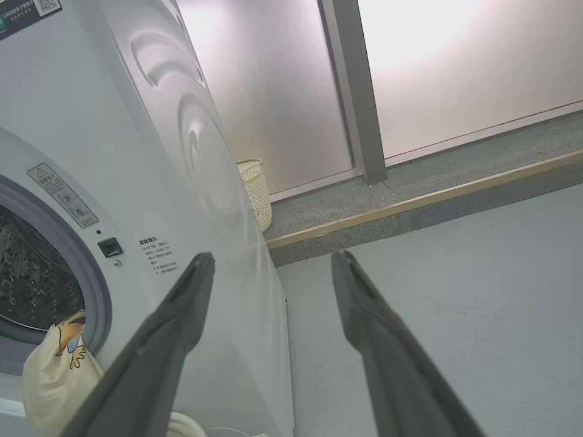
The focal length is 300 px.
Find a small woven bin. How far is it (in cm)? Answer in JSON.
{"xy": [251, 170], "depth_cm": 104.1}
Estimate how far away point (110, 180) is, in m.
0.31
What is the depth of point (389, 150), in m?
1.32
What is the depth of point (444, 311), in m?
0.72
